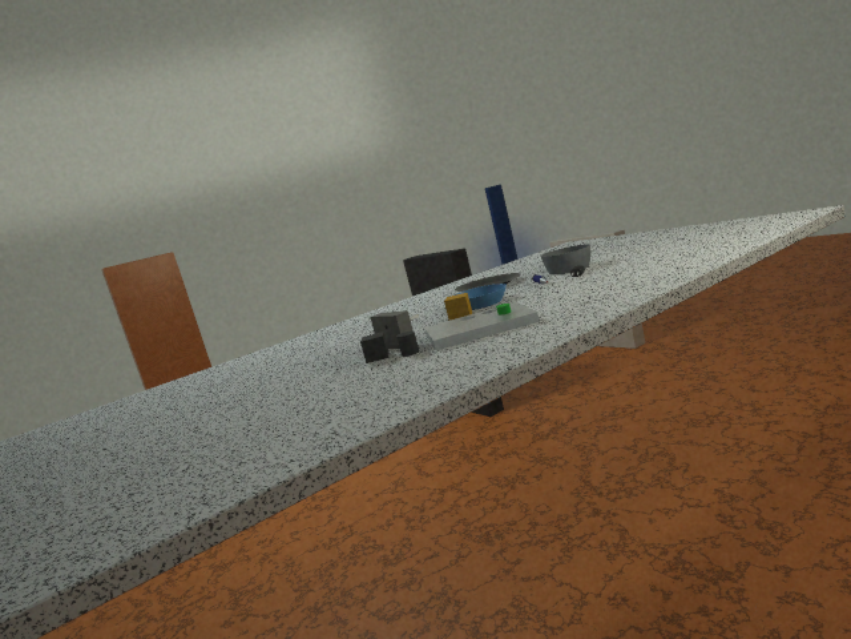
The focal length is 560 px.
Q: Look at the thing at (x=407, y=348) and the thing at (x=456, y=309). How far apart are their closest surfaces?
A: 19.1 cm
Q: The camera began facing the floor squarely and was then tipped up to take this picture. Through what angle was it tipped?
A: 80°
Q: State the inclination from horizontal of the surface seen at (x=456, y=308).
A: 90°
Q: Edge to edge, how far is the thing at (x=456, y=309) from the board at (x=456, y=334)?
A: 6.3 cm
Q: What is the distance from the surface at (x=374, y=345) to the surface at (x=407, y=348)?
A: 6.5 cm
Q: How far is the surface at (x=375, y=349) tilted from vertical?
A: 0°
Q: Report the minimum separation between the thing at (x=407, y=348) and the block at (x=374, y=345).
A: 2.5 cm
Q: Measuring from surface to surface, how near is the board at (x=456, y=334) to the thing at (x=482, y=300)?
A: 11.5 cm
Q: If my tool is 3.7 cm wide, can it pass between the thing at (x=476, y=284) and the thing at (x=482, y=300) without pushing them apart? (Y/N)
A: Y
